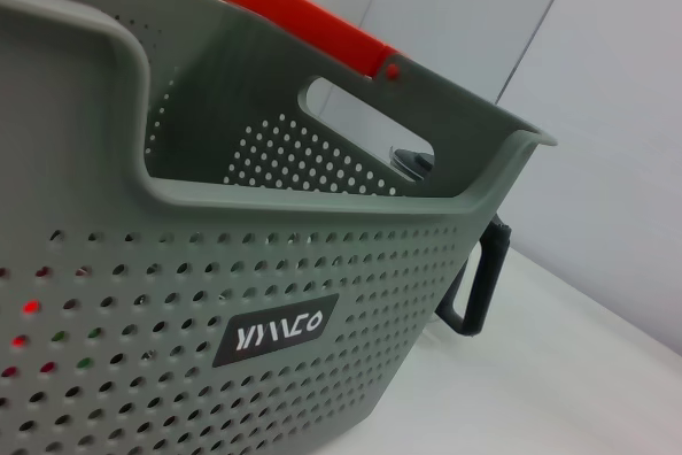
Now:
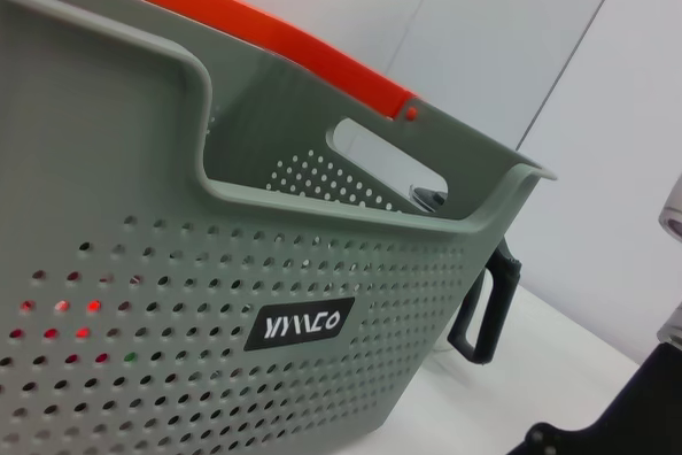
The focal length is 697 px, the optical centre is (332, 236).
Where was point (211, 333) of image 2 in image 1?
[172, 354]
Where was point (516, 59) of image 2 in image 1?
[497, 4]
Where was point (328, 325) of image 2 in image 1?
[310, 327]
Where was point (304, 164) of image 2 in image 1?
[275, 130]
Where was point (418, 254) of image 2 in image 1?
[408, 239]
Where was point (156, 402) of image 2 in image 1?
[110, 436]
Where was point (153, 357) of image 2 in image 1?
[101, 389]
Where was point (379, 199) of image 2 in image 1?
[359, 167]
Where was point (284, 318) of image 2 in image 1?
[258, 326]
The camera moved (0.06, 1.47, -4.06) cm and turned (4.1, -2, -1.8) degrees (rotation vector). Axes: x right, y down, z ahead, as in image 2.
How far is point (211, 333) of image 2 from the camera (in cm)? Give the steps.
Match in image 1: (172, 354)
Lens distortion: small
Corrected for the turn = (172, 354) rotated by (-4.1, 2, 1.8) degrees = (191, 400)
Disparity in y = 400 - 333 = 67 px
Pixels from centre = 400 - 236 = 164 px
Depth = (focal length · move down - pixels from centre · move ahead) / disparity = (697 · 1.47 - 164 · (-4.06)) / 67 = (1024.59 - (-665.84)) / 67 = 1690.43 / 67 = 25.2 cm
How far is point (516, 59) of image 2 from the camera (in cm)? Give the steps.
Match in image 1: (497, 4)
Lens distortion: small
Corrected for the turn = (497, 4) rotated by (-4.1, 2, 1.8) degrees = (526, 62)
Disparity in x = 526 - 516 = 10 px
Pixels from centre = 526 - 332 = 194 px
Depth = (focal length · move right - pixels from centre · move ahead) / disparity = (697 · 0.06 - 194 · (-4.06)) / 10 = (41.82 - (-787.64)) / 10 = 829.46 / 10 = 82.9 cm
